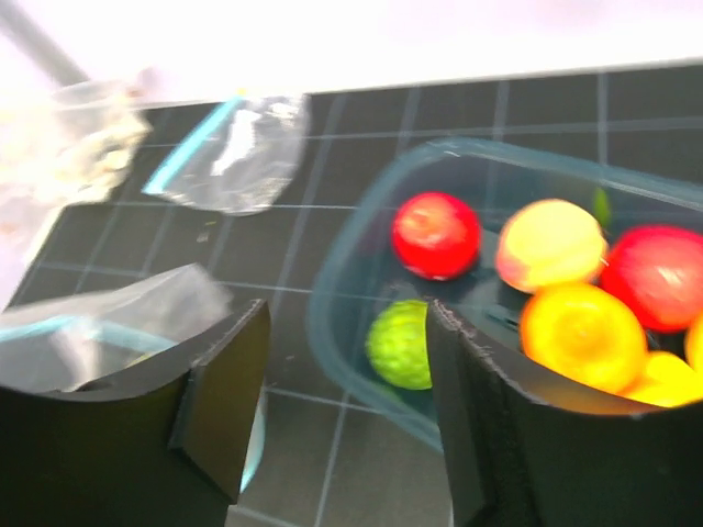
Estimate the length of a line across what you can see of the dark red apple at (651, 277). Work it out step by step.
True size ≈ 7.6 cm
Edge pixels: (651, 225), (651, 328)
Size in the image = 328 - 225 = 103 px
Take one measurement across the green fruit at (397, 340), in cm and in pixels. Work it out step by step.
True size ≈ 6.8 cm
Edge pixels: (395, 303), (400, 386)
Size in the image = √((400 - 395)² + (386 - 303)²) = 83 px
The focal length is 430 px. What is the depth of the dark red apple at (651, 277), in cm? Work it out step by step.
Distance = focal length × true size / size in the image = 430 × 7.6 / 103 = 31.7 cm
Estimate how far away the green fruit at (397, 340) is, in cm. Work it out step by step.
Distance = focal length × true size / size in the image = 430 × 6.8 / 83 = 35.2 cm
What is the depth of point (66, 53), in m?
0.689
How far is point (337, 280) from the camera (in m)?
0.372
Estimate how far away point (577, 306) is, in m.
0.305
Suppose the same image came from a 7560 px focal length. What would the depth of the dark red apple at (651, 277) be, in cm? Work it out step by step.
Distance = focal length × true size / size in the image = 7560 × 7.6 / 103 = 557.8 cm
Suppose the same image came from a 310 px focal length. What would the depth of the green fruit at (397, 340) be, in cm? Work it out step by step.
Distance = focal length × true size / size in the image = 310 × 6.8 / 83 = 25.4 cm
